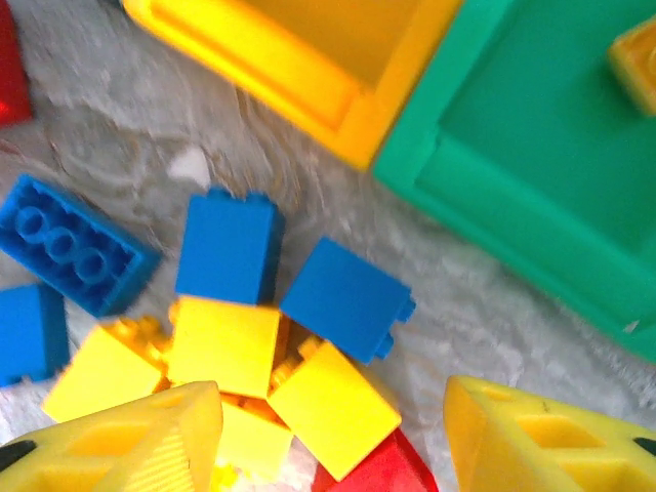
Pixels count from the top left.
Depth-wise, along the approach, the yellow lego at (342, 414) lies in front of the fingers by three centimetres.
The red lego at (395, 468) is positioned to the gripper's right.
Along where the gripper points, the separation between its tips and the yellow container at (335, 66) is eight centimetres.
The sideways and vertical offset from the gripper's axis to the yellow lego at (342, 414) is zero centimetres right and four centimetres down.
